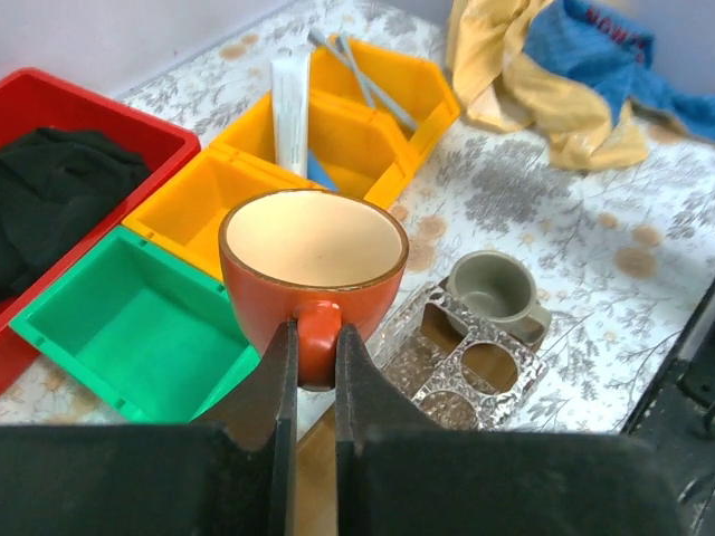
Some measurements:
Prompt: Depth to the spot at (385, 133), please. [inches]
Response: Depth: 19.5 inches.

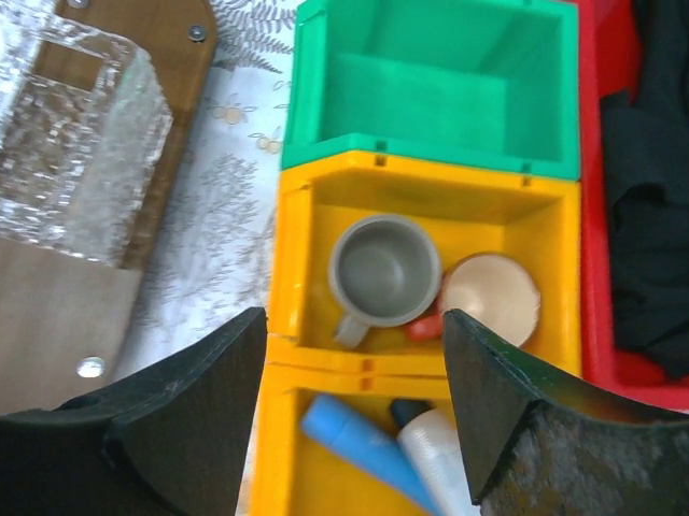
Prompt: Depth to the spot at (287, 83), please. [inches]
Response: Depth: 13.5 inches.

